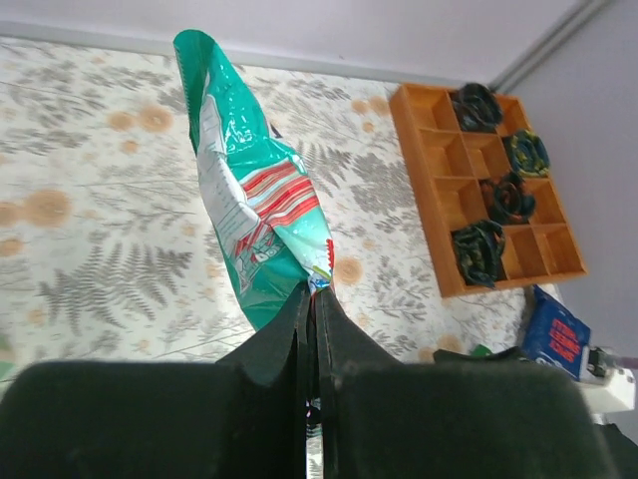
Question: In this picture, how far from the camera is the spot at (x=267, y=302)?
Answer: Its depth is about 6 inches.

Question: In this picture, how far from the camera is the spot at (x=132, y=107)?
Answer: Its depth is about 20 inches.

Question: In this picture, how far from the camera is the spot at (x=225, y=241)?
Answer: Its depth is about 6 inches.

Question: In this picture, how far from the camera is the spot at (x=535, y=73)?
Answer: Its depth is about 29 inches.

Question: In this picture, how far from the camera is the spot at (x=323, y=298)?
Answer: Its depth is about 5 inches.

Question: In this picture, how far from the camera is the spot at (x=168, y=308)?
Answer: Its depth is about 17 inches.

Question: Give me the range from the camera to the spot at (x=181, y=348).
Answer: 17 inches.

